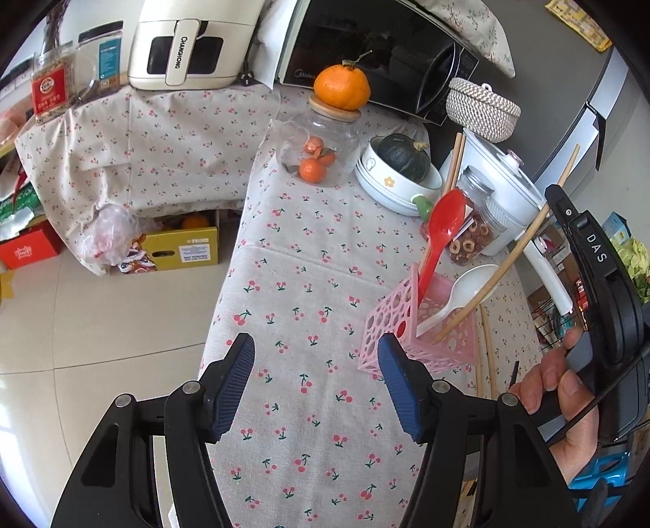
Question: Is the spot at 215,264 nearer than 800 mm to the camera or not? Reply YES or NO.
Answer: YES

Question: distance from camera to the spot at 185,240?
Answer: about 495 mm

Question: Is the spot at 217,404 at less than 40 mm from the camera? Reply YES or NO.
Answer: NO

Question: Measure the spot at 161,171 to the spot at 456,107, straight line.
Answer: about 601 mm

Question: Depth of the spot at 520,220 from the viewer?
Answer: about 338 mm

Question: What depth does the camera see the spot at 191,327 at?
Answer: about 504 mm

